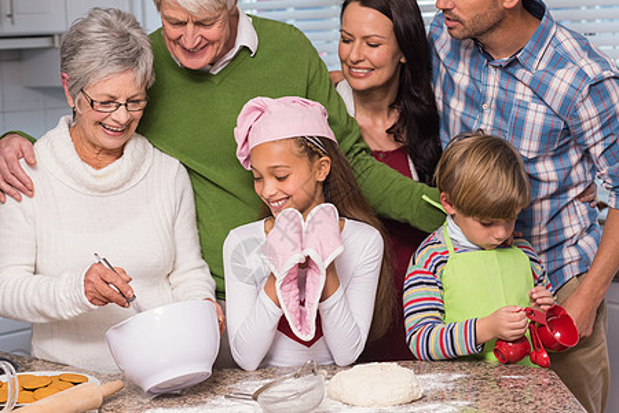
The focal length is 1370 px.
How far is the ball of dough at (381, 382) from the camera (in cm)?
241.6
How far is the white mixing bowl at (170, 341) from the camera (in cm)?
240.2
